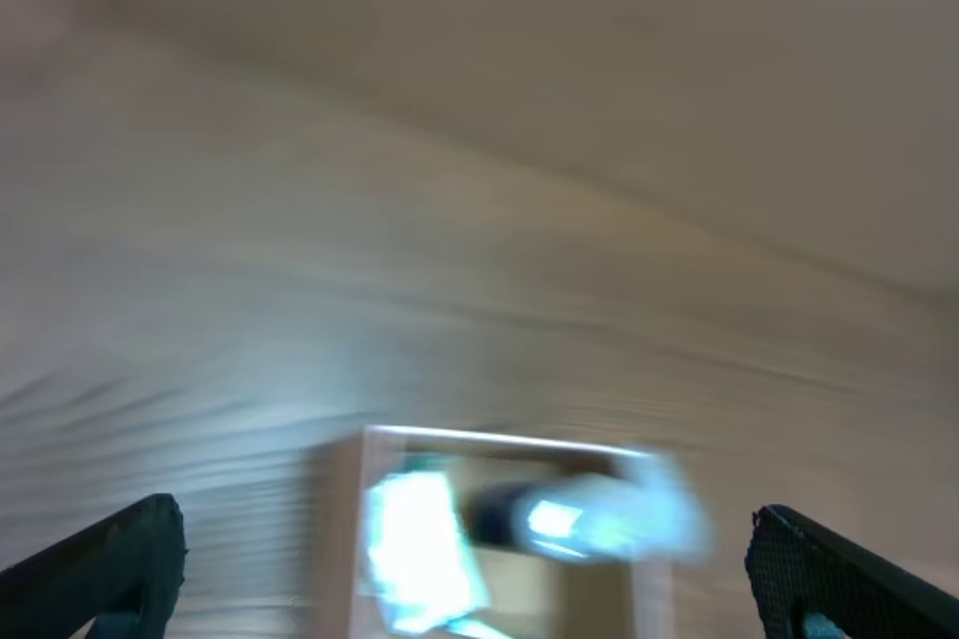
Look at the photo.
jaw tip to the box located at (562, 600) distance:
36.9 cm
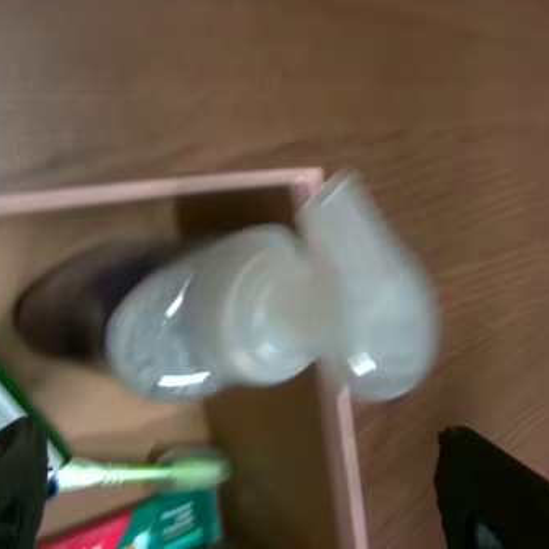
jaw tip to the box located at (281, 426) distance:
13.6 cm
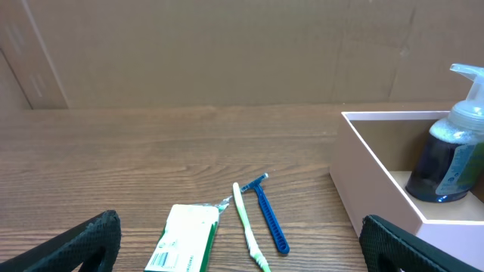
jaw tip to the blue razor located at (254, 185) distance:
25.7 cm
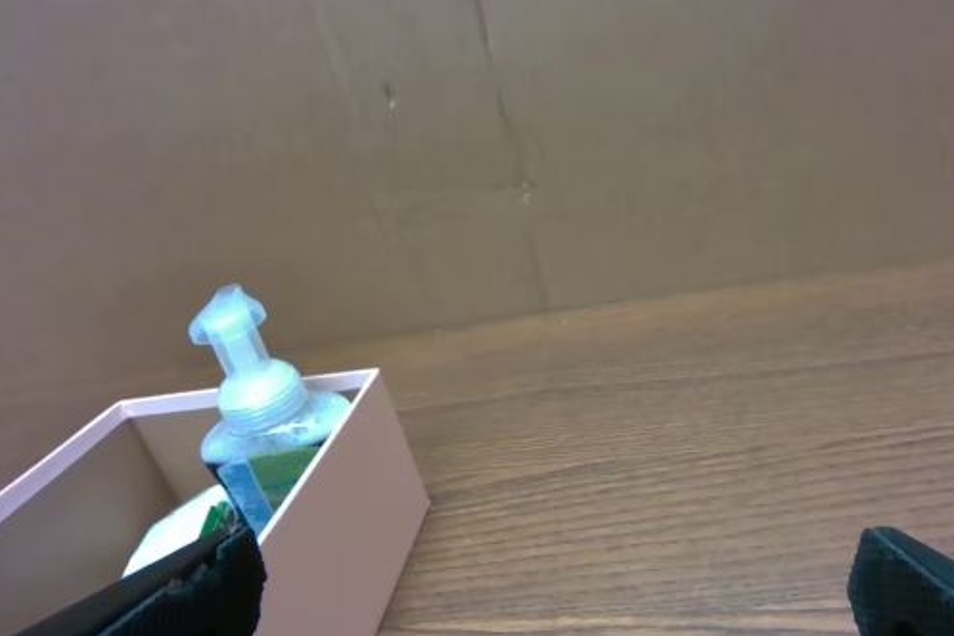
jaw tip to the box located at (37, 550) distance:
38.2 cm
